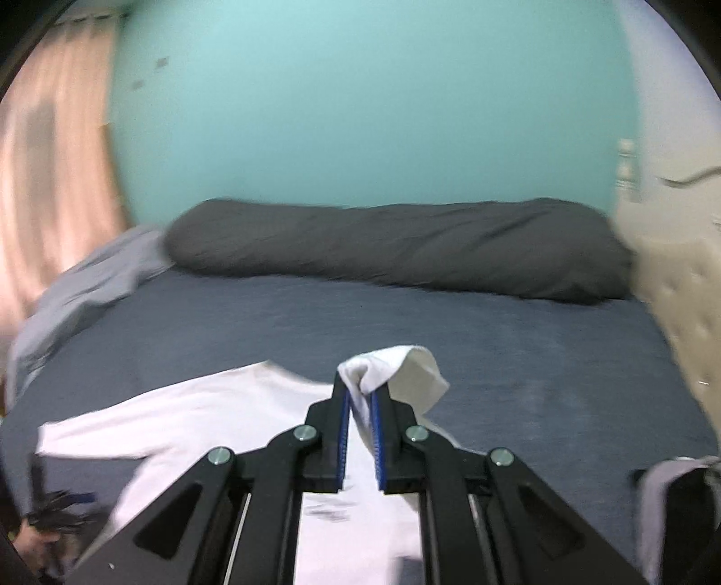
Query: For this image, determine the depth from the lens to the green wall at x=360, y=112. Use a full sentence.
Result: The green wall at x=360, y=112 lies at roughly 76.4 centimetres from the camera.
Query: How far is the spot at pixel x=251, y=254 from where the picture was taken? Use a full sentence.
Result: The spot at pixel x=251, y=254 appears at a camera distance of 86.2 centimetres.
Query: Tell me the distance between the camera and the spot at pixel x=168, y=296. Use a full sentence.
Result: Looking through the camera, the spot at pixel x=168, y=296 is about 85.0 centimetres away.
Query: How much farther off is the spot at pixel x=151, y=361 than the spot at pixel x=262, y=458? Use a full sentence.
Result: From the camera, the spot at pixel x=151, y=361 is more distant than the spot at pixel x=262, y=458 by 50.6 centimetres.
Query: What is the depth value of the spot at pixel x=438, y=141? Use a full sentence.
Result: From where the picture was taken, the spot at pixel x=438, y=141 is about 76.5 centimetres away.
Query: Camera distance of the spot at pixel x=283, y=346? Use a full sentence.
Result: From where the picture was taken, the spot at pixel x=283, y=346 is about 62.5 centimetres away.
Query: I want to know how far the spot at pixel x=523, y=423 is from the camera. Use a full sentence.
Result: The distance from the camera to the spot at pixel x=523, y=423 is 40.0 centimetres.
